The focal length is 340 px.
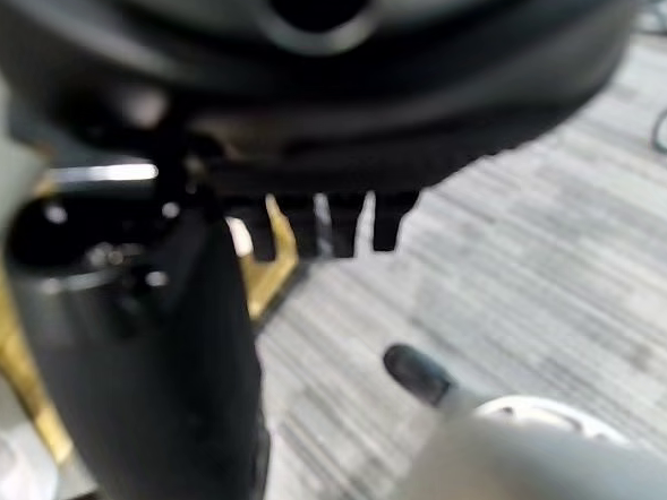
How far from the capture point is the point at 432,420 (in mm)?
536

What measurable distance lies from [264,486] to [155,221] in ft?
0.302

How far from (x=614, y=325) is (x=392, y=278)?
1.110 feet

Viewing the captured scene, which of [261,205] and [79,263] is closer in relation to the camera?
[79,263]

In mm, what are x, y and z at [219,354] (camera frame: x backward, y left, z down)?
(-75, 25, 23)

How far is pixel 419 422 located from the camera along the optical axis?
0.540m

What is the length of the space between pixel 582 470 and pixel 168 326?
234 mm

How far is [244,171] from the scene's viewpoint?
0.069 meters

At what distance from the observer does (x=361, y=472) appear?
55.0 cm

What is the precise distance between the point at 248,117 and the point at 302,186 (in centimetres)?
2.3

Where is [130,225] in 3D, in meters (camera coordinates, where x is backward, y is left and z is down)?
(-0.063, 0.037, -0.004)

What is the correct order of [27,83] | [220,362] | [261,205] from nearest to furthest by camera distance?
[27,83] < [220,362] < [261,205]

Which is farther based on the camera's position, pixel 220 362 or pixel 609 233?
pixel 609 233

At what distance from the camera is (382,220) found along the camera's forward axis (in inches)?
4.78

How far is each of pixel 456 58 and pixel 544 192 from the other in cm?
62.7

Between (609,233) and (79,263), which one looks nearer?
(79,263)

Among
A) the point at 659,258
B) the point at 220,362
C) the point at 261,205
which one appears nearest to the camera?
the point at 220,362

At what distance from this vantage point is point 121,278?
2.20 inches

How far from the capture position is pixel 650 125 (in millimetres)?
544

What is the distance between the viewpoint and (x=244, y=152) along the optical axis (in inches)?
2.44

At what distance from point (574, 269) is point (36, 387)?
2.650ft

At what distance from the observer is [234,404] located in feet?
0.272

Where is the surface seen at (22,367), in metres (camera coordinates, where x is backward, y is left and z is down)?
(-0.483, 0.447, 0.168)
